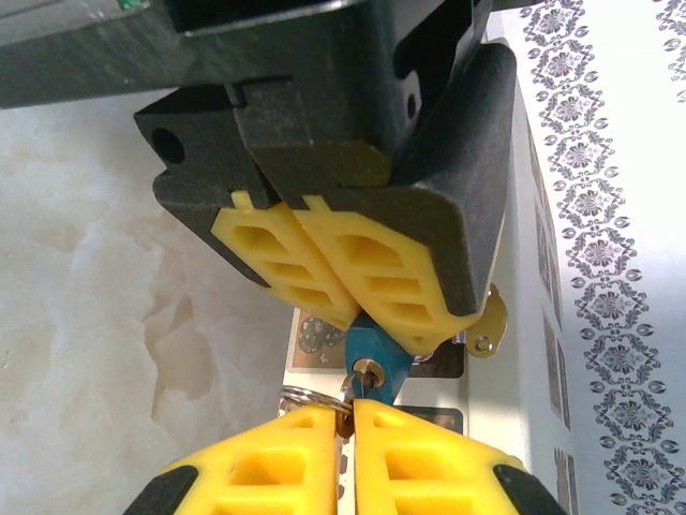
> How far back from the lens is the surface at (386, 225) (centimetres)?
Around 5.8 cm.
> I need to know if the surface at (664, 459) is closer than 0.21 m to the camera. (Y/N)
N.
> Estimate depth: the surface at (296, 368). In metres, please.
Around 0.146 m.
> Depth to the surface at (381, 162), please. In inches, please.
Around 1.9 in.
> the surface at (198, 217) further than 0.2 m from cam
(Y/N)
N.
